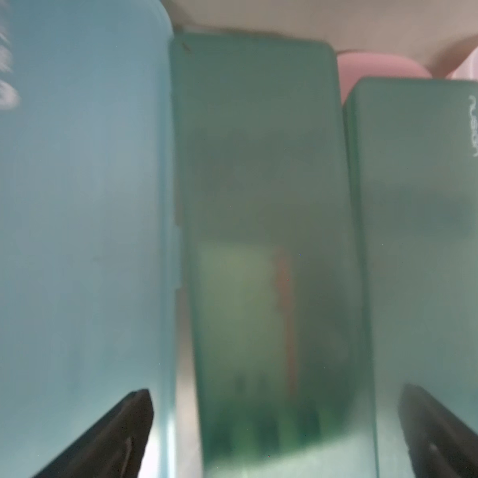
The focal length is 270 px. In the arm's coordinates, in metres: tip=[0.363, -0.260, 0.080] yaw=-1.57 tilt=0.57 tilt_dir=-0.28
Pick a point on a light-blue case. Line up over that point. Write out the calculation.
Light-blue case: at (46, 206)
Going straight down, the gripper lands at: (274, 386)
Error right in the picture ≈ -0.095 m
Error up in the picture ≈ 0.069 m
Picture right, in the arm's axes = (cos(yaw), sin(yaw)) = (cos(-1.57), sin(-1.57)) = (0.001, -1.000)
Picture up, in the arm's axes = (-sin(yaw), cos(yaw)) = (1.000, 0.001)
Move = error right × picture right + error up × picture up = -0.095 × (0.001, -1.000) + 0.069 × (1.000, 0.001) = (0.069, 0.095) m
Goal = tip + move = (0.363, -0.260) + (0.069, 0.095) = (0.432, -0.165) m
Distance to move = √(0.069² + 0.095²) = 0.117 m
Lined up before moving (within 0.02 m)? 0.117 ≥ 0.02, so no
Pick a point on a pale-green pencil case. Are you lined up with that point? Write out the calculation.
Pale-green pencil case: at (258, 206)
Going straight down, the gripper lands at: (274, 386)
Error right in the picture ≈ -0.006 m
Error up in the picture ≈ 0.067 m
Picture right, in the arm's axes = (cos(yaw), sin(yaw)) = (cos(-1.57), sin(-1.57)) = (0.001, -1.000)
Picture up, in the arm's axes = (-sin(yaw), cos(yaw)) = (1.000, 0.001)
Move = error right × picture right + error up × picture up = -0.006 × (0.001, -1.000) + 0.067 × (1.000, 0.001) = (0.067, 0.006) m
Goal = tip + move = (0.363, -0.260) + (0.067, 0.006) = (0.430, -0.254) m
Distance to move = √(0.067² + 0.006²) = 0.067 m
Lined up (within 0.02 m)? 0.067 ≥ 0.02, so no
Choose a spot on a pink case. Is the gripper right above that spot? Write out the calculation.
Pink case: at (377, 64)
Going straight down, the gripper lands at: (274, 386)
Error right in the picture ≈ 0.066 m
Error up in the picture ≈ 0.153 m
Picture right, in the arm's axes = (cos(yaw), sin(yaw)) = (cos(-1.57), sin(-1.57)) = (0.001, -1.000)
Picture up, in the arm's axes = (-sin(yaw), cos(yaw)) = (1.000, 0.001)
Move = error right × picture right + error up × picture up = 0.066 × (0.001, -1.000) + 0.153 × (1.000, 0.001) = (0.153, -0.066) m
Goal = tip + move = (0.363, -0.260) + (0.153, -0.066) = (0.516, -0.326) m
Distance to move = √(0.153² + (-0.066)²) = 0.167 m
Lined up (within 0.02 m)? 0.167 ≥ 0.02, so no
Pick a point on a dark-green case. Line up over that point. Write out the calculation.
Dark-green case: at (423, 248)
Going straight down, the gripper lands at: (274, 386)
Error right in the picture ≈ 0.068 m
Error up in the picture ≈ 0.051 m
Picture right, in the arm's axes = (cos(yaw), sin(yaw)) = (cos(-1.57), sin(-1.57)) = (0.001, -1.000)
Picture up, in the arm's axes = (-sin(yaw), cos(yaw)) = (1.000, 0.001)
Move = error right × picture right + error up × picture up = 0.068 × (0.001, -1.000) + 0.051 × (1.000, 0.001) = (0.051, -0.068) m
Goal = tip + move = (0.363, -0.260) + (0.051, -0.068) = (0.414, -0.328) m
Distance to move = √(0.051² + (-0.068)²) = 0.085 m
Lined up before moving (within 0.02 m)? 0.085 ≥ 0.02, so no
